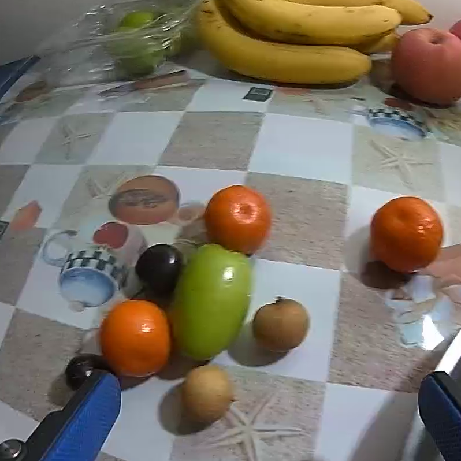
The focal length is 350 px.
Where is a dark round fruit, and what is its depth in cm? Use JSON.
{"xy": [157, 267], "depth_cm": 17.9}
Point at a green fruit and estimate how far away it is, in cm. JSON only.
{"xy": [209, 309], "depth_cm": 15.3}
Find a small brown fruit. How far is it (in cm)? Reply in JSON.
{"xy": [283, 322], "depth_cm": 15.7}
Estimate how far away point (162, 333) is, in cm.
15.5
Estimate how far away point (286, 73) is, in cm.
26.3
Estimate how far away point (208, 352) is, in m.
0.156
